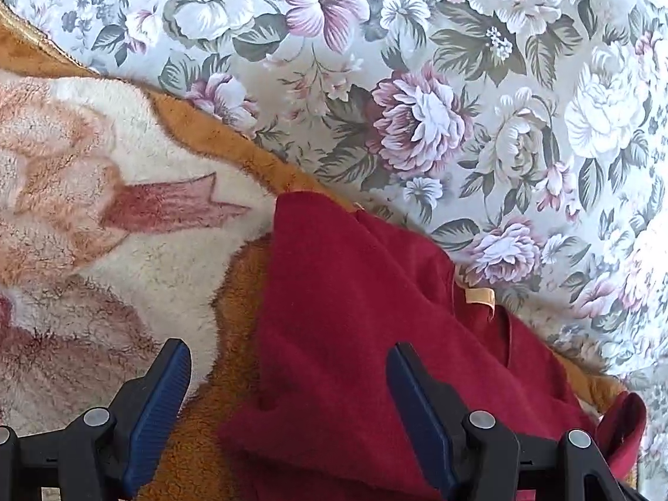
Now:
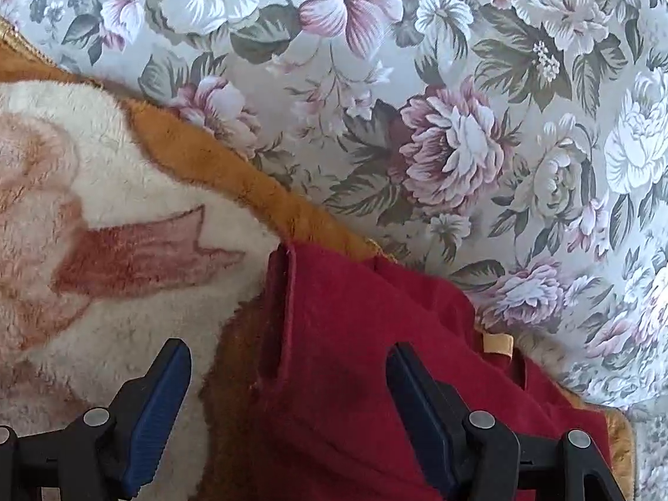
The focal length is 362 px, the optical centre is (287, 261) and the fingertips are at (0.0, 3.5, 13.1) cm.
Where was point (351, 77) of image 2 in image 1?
[330, 68]
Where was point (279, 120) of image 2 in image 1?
[274, 106]
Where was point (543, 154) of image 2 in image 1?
[502, 123]
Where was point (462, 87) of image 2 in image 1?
[423, 70]
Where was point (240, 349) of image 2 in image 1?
[245, 274]
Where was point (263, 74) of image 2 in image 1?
[260, 69]
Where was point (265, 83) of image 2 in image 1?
[262, 76]
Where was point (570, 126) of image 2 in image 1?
[526, 98]
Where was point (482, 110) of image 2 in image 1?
[442, 88]
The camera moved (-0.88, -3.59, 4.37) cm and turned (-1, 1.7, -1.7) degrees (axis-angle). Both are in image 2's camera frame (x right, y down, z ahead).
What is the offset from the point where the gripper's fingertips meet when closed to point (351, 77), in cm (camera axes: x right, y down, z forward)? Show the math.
Same point in image 1: (330, 68)
Lens distortion: significant, but it mostly cancels in the depth
With the camera's turn undone = (330, 68) rotated by (1, -1.7, 1.7) degrees = (325, 62)
Disparity in x = 325 - 351 = -26 px
Pixels from centre = 325 - 287 = 38 px
Depth = (focal length · move right - pixels from centre · move ahead) / disparity = (362 · (-0.88) - 38 · 4.37) / (-26) = (-318.56 - 166.06) / (-26) = -484.62 / (-26) = 18.6 cm
Right of the camera ≈ 3.7 cm
Down from the camera ≈ -10.5 cm
From the fingertips = (right, down, depth) - fingertips = (3.7, -10.5, 18.6) - (0.0, 3.5, 13.1) = (3.7, -14.0, 5.5) cm
Would the fingertips close on that exact spot? no
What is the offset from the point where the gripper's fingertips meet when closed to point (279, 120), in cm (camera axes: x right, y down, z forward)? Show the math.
Same point in image 1: (274, 106)
Lens distortion: too large to triangulate
Depth by eye ≈ 20.6 cm
Right of the camera ≈ -0.5 cm
Down from the camera ≈ -8.5 cm
From the fingertips = (right, down, depth) - fingertips = (-0.5, -8.5, 20.6) - (0.0, 3.5, 13.1) = (-0.5, -12.0, 7.5) cm
Would the fingertips close on that exact spot? no
